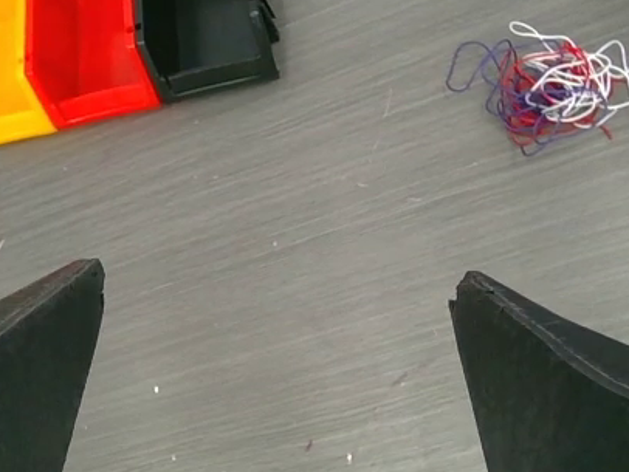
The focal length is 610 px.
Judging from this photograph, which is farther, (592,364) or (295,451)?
(295,451)

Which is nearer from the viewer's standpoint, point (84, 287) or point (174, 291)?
point (84, 287)

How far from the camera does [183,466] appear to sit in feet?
1.771

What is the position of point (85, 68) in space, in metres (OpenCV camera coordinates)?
(-0.251, -0.184, 0.647)

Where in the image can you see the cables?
(558, 87)

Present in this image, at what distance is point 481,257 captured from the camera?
20.28 inches

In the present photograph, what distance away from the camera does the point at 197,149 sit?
59.6 cm

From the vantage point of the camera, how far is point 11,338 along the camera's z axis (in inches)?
3.93

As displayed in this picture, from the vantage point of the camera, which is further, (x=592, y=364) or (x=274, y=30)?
(x=274, y=30)

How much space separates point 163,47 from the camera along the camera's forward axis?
1.909 feet

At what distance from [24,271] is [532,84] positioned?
519 millimetres

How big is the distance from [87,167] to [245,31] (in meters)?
0.217

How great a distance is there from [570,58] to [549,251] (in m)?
0.154

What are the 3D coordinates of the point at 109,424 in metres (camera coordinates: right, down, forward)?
(-0.192, 0.176, 0.563)

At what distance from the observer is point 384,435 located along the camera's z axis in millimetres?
506

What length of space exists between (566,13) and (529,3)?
3.3cm

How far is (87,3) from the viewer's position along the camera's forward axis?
0.661 m

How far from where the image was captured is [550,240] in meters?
0.505
